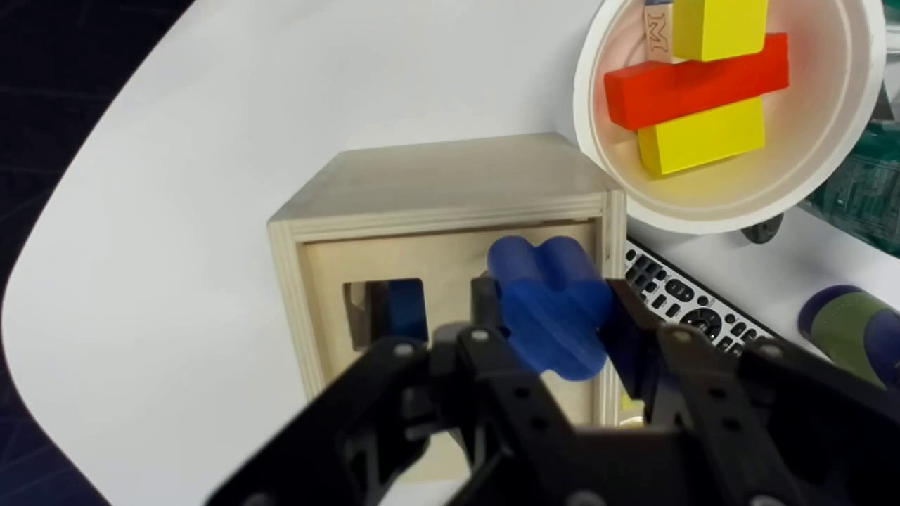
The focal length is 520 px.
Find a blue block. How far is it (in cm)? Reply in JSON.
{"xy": [554, 290], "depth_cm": 15.9}
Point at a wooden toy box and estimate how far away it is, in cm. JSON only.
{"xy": [404, 209], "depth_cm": 19.5}
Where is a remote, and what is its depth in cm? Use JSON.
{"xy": [676, 297], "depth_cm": 34.3}
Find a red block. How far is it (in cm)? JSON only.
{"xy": [657, 92], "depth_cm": 27.7}
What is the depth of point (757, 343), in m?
0.12
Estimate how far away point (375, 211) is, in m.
0.20
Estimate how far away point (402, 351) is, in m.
0.12
